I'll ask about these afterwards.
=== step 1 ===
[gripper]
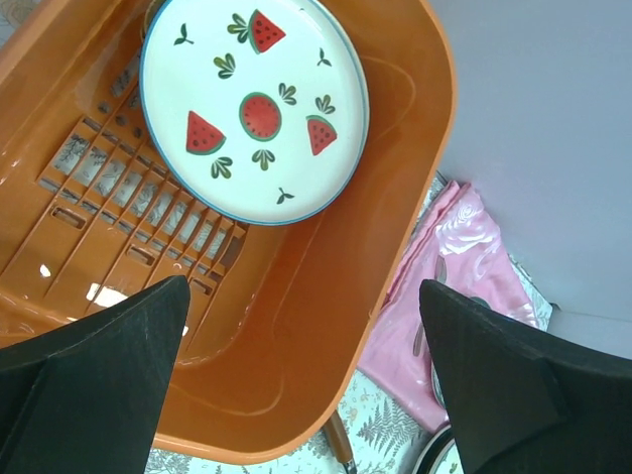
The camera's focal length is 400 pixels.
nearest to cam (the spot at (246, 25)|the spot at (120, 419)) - The spot at (120, 419)
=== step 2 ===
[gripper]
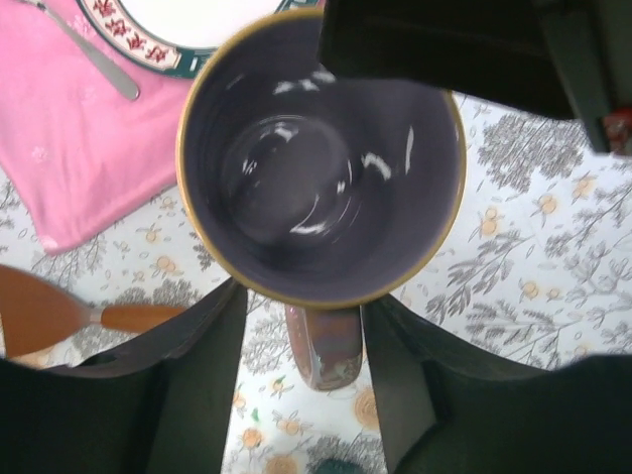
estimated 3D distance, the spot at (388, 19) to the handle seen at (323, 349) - 9.7cm
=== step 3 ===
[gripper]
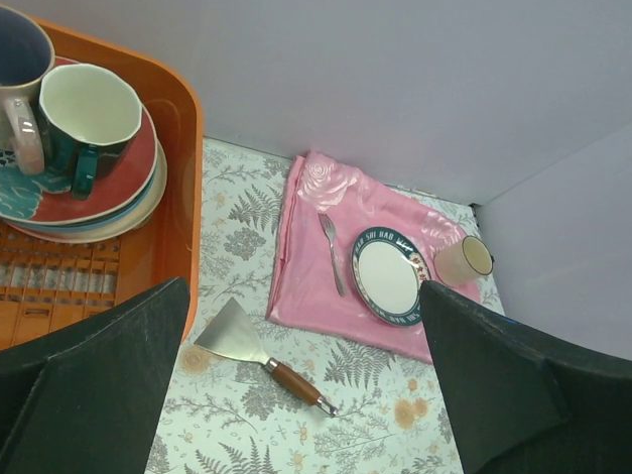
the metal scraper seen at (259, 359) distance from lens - 56.6cm
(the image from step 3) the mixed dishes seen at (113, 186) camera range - 43.4cm
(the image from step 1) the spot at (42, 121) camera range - 28.6cm
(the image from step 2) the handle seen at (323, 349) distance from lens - 13.1cm
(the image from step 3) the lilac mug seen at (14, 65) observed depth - 39.2cm
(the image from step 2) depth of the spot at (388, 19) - 9.0cm
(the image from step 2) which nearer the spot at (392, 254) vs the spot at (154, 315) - The spot at (392, 254)
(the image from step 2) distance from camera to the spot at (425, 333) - 9.3cm
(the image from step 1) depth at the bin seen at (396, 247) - 32.9cm
